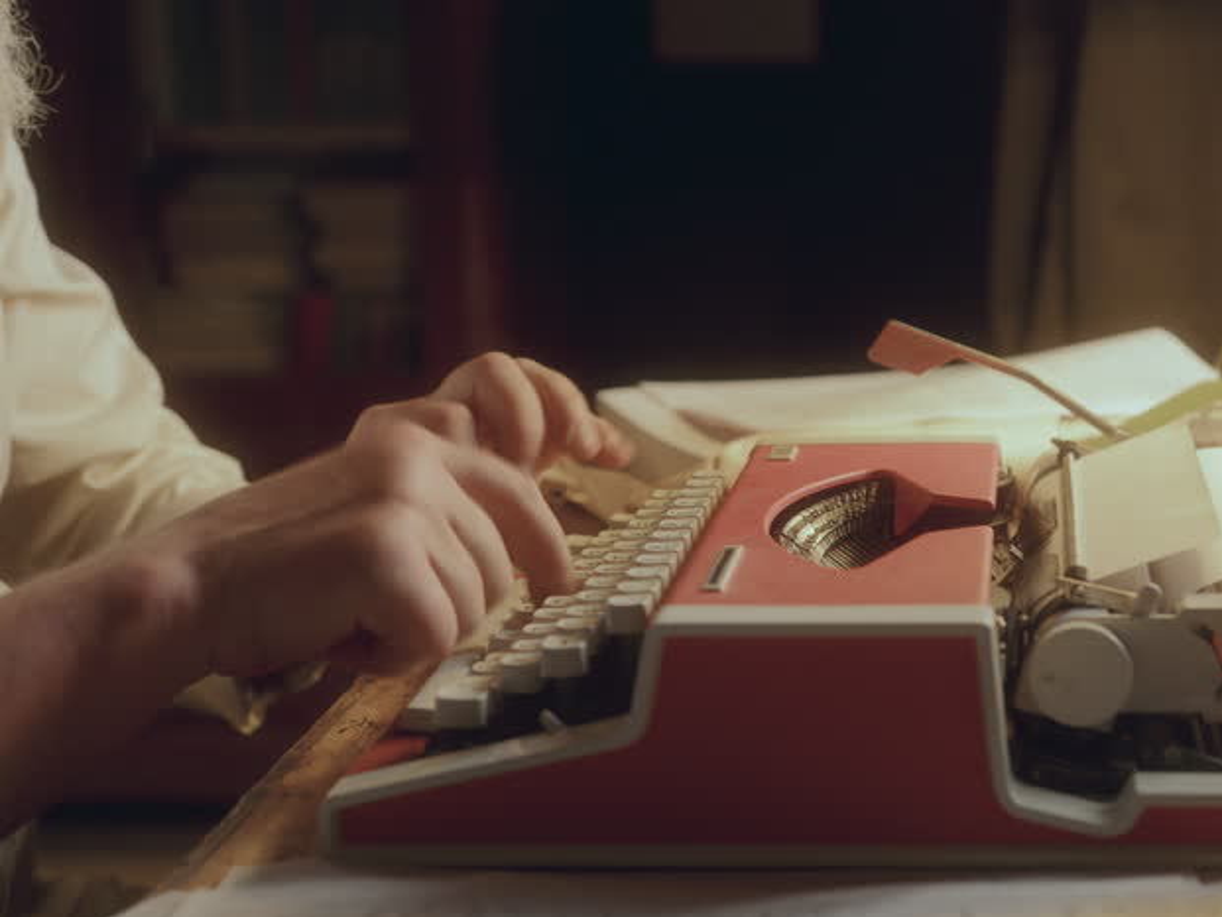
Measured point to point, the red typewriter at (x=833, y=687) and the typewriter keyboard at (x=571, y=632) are 11 centimetres apart.
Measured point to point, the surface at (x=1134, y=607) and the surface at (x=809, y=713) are 11 centimetres apart.
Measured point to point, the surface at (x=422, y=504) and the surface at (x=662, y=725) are 13 centimetres apart.
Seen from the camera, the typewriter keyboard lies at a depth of 93 centimetres.
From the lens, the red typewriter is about 87 centimetres away.
